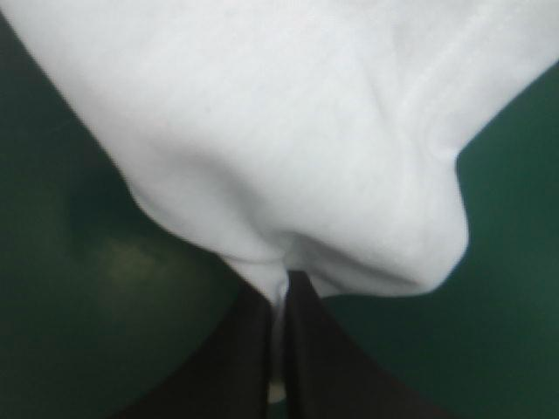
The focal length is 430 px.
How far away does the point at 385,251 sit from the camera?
0.110m

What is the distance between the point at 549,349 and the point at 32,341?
0.494 ft

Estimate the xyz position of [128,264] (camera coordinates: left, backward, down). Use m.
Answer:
(0.040, -0.117, 0.021)

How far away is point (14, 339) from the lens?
0.122 m

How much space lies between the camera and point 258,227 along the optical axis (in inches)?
4.15

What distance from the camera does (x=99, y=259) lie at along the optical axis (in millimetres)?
116

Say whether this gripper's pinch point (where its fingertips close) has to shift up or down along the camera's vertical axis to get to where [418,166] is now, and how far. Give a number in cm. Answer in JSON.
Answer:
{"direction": "up", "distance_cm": 3.7}

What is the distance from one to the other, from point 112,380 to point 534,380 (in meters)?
0.127

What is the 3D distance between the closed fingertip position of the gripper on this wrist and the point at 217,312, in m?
0.019

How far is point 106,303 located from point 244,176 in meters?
0.057

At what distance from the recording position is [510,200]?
11.6 cm

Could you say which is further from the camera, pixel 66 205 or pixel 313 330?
pixel 66 205

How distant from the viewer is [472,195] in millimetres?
116

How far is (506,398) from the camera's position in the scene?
13.5cm

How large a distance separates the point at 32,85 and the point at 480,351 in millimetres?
141

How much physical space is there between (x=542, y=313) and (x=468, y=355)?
24 mm

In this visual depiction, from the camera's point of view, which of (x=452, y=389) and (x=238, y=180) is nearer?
(x=238, y=180)

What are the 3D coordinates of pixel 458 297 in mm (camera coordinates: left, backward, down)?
(-52, -124, 31)

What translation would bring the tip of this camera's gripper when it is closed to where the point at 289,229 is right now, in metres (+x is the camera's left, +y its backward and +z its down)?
(-0.002, 0.015, -0.021)

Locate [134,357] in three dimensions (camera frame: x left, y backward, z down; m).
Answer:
(0.041, -0.126, 0.049)

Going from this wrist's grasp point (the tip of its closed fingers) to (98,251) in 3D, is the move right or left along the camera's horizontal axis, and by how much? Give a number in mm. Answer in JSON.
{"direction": "left", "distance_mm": 49}

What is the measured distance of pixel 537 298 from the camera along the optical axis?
12.5 cm

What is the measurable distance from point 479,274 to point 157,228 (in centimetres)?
9.0

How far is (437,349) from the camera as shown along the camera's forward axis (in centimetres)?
12.9
